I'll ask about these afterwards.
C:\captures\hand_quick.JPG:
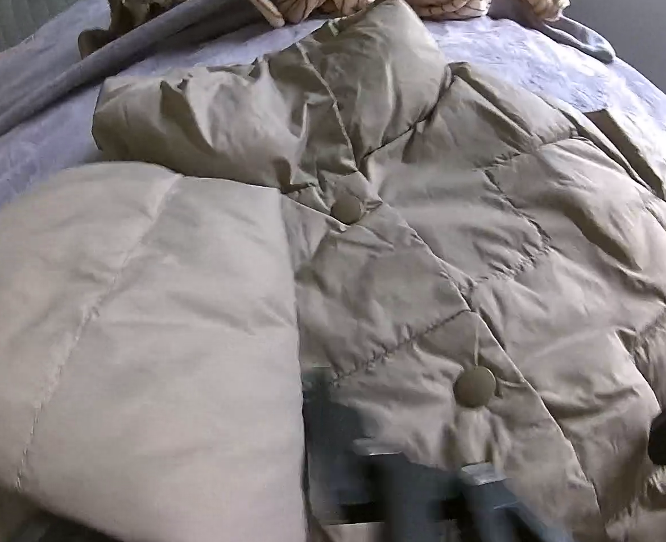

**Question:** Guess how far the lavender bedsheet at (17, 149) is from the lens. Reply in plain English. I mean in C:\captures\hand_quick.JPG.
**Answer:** Its depth is about 0.260 meters.

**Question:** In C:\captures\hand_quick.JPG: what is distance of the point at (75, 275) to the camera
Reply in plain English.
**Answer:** 0.085 meters from the camera.

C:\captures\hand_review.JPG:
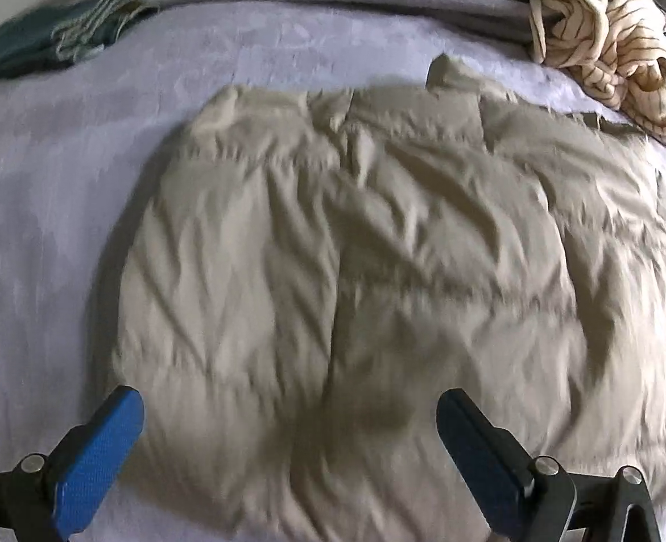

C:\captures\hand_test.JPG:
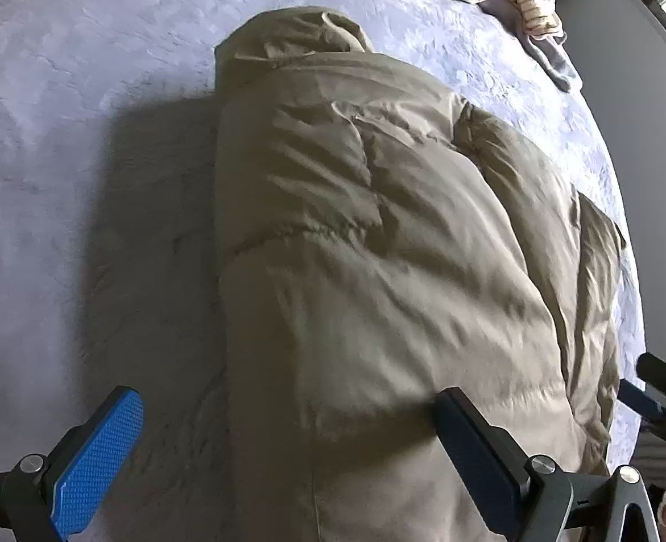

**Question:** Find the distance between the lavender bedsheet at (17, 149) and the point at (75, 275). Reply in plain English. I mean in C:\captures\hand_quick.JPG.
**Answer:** Close to 0.358 meters.

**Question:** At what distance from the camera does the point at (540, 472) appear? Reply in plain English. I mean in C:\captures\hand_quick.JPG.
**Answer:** Looks like 0.092 meters.

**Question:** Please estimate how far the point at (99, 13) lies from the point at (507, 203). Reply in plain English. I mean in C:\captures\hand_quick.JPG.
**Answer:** 0.902 meters or so.

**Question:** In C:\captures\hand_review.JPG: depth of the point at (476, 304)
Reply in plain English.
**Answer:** Somewhere near 0.143 meters.

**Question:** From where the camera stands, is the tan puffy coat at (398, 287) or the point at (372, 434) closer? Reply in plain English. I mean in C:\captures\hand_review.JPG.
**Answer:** The point at (372, 434), I think.

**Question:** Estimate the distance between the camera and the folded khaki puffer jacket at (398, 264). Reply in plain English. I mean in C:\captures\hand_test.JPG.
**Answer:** About 0.124 meters.

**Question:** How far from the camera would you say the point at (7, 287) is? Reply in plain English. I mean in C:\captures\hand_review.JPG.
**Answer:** Approximately 0.170 meters.

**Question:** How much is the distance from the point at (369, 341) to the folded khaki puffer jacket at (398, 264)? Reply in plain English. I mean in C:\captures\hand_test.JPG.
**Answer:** Close to 0.030 meters.

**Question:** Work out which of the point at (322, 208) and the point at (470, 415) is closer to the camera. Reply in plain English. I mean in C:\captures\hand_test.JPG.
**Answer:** Closer: the point at (470, 415)

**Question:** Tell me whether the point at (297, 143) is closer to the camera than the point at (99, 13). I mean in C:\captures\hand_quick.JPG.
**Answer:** yes

